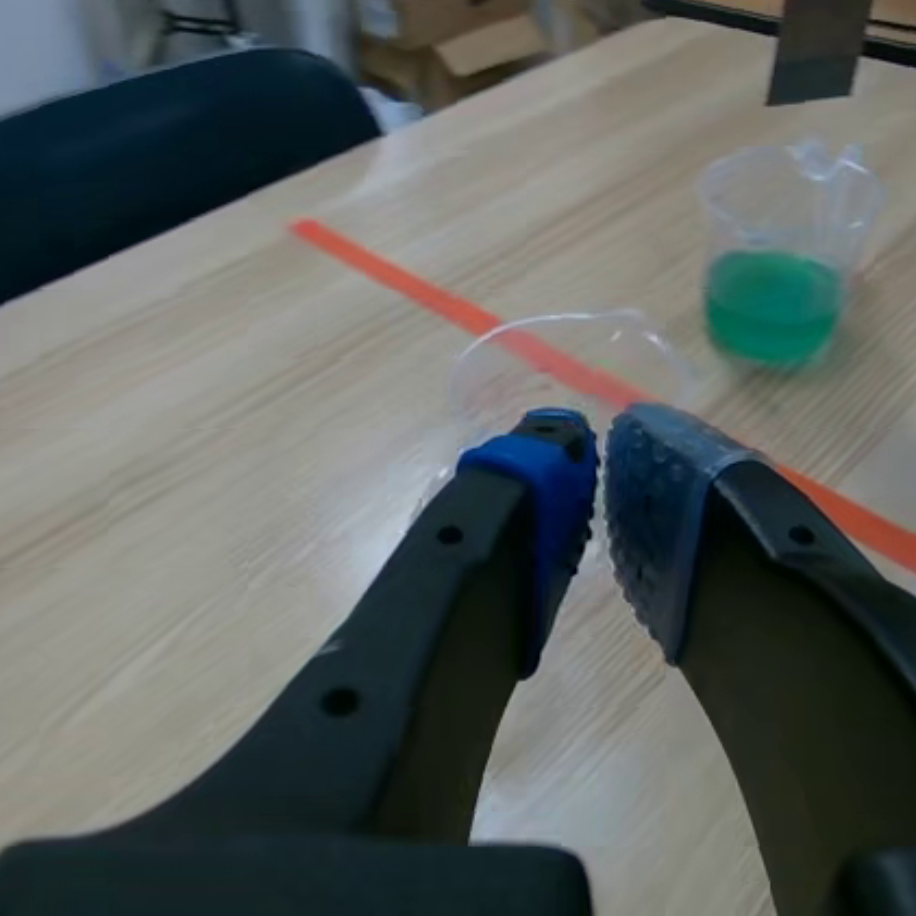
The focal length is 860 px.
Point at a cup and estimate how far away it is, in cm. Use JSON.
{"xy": [795, 209], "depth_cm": 48.2}
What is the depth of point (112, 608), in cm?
36.0
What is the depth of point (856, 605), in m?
0.064
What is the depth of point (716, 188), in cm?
45.9
